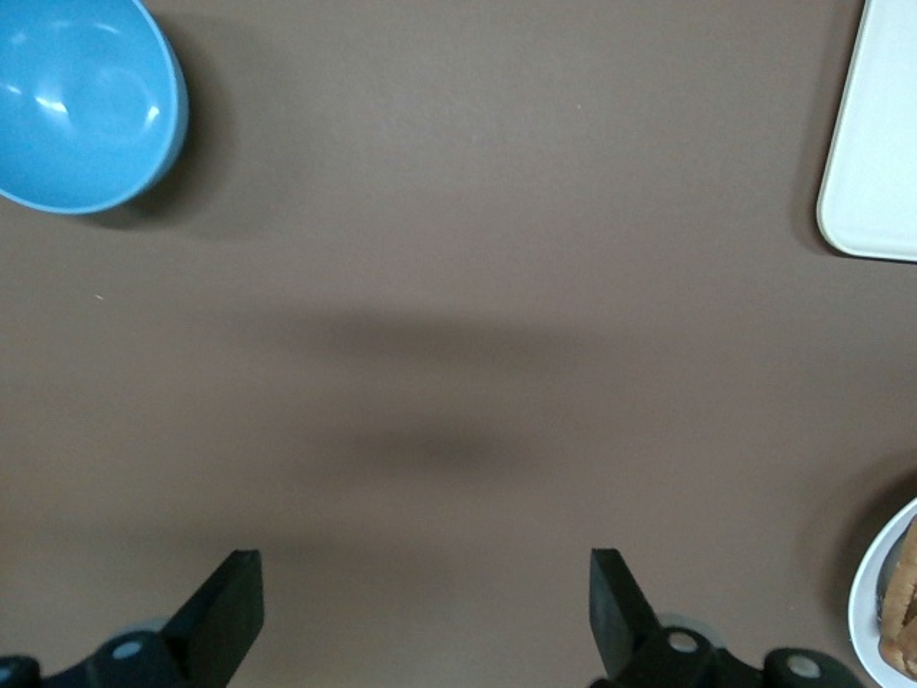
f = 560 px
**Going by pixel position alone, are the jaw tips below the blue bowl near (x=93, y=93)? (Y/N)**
Y.

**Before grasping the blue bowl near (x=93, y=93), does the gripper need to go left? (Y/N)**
Y.

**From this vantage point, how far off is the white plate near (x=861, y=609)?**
Around 41.7cm.

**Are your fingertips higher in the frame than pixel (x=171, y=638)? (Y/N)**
Y.

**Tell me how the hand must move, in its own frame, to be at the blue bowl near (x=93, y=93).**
Left by 21.4cm; up by 20.2cm; forward by 18.8cm.

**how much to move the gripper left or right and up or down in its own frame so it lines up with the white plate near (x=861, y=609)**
Right by 31.2cm; down by 15.6cm.

